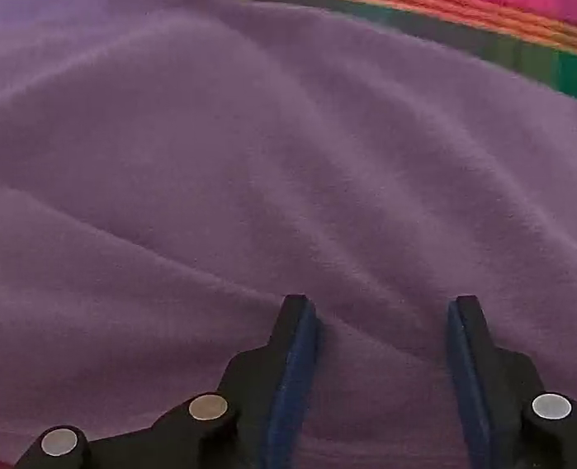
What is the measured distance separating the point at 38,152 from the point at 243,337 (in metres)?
0.09

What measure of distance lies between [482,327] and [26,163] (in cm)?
14.3

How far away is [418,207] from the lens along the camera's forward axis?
14.0cm

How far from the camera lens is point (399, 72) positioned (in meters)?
0.17

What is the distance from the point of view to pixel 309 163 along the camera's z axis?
5.94 inches

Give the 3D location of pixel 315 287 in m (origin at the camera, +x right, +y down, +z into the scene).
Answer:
(0.007, 0.014, 0.130)

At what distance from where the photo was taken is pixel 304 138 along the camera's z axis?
0.510 ft

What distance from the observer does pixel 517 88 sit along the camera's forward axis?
163mm

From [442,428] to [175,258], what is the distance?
3.14 inches

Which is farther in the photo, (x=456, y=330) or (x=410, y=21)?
(x=410, y=21)

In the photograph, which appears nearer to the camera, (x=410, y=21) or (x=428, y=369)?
(x=428, y=369)

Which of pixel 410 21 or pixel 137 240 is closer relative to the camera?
pixel 137 240

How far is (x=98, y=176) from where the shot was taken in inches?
6.00

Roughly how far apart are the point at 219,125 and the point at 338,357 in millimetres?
83

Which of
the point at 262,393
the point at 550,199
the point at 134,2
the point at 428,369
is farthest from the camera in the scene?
the point at 134,2

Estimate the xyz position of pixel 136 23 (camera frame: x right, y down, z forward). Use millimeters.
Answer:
(-67, -85, 194)

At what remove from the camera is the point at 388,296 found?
12.7 centimetres

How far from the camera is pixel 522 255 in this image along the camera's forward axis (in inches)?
5.07

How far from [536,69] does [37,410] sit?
0.703 feet

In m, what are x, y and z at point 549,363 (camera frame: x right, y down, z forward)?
(0.062, 0.034, 0.111)

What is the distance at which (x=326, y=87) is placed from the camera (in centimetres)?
16.7

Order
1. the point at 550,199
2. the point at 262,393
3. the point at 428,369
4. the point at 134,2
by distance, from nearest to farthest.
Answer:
1. the point at 262,393
2. the point at 428,369
3. the point at 550,199
4. the point at 134,2

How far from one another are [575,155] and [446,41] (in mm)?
79
